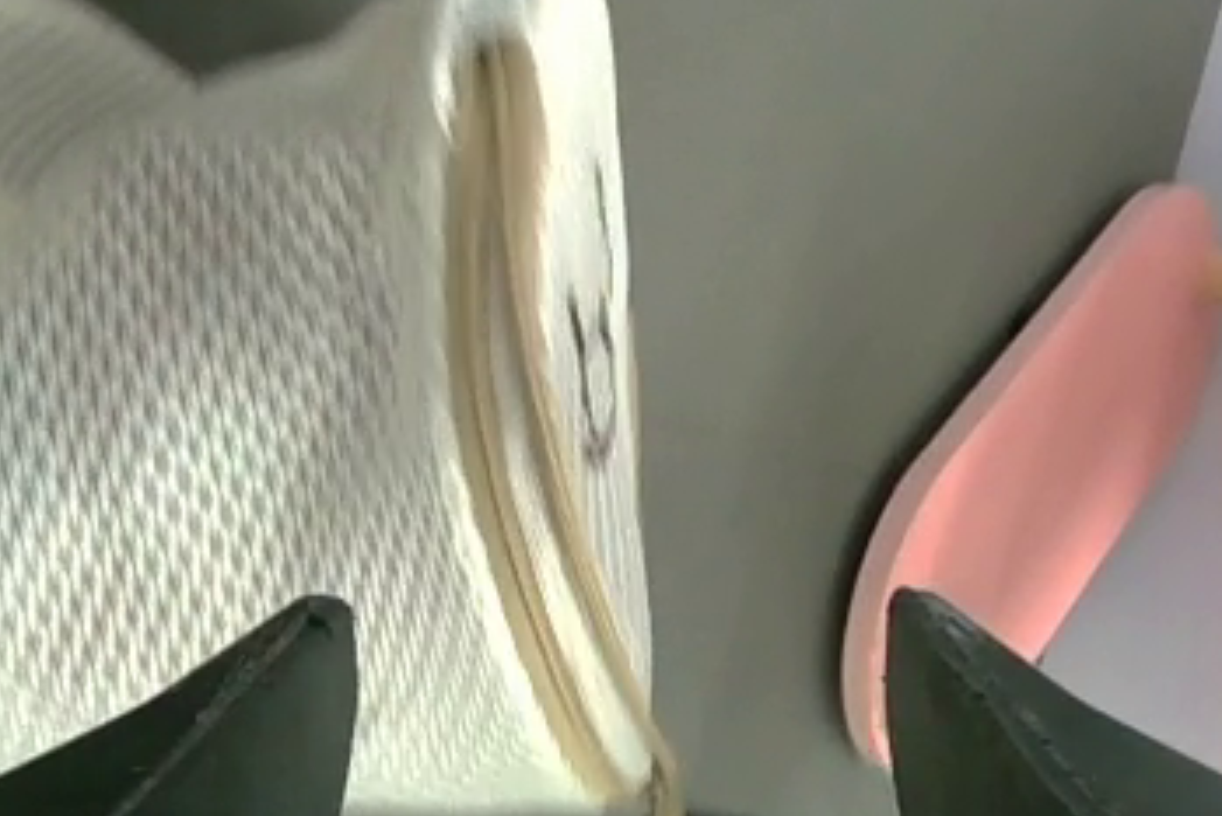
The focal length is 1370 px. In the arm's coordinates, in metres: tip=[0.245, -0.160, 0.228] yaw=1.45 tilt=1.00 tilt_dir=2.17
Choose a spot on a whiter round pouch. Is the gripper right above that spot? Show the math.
Whiter round pouch: pixel (1, 355)
Going straight down, the gripper lands at: (232, 491)
Offset right in the image ≈ -0.018 m
Offset up in the image ≈ 0.019 m
Image right, in the arm's axes = (cos(yaw), sin(yaw)) = (cos(1.45), sin(1.45)) = (0.121, 0.993)
Image up, in the arm's axes = (-sin(yaw), cos(yaw)) = (-0.993, 0.121)
Move = offset right × image right + offset up × image up = -0.018 × (0.121, 0.993) + 0.019 × (-0.993, 0.121) = (-0.021, -0.016) m
New position = tip + move = (0.245, -0.160) + (-0.021, -0.016) = (0.224, -0.176) m
Distance to move = √((-0.021)² + (-0.016)²) = 0.026 m
Lined up (within 0.02 m)? 0.026 ≥ 0.02, so no
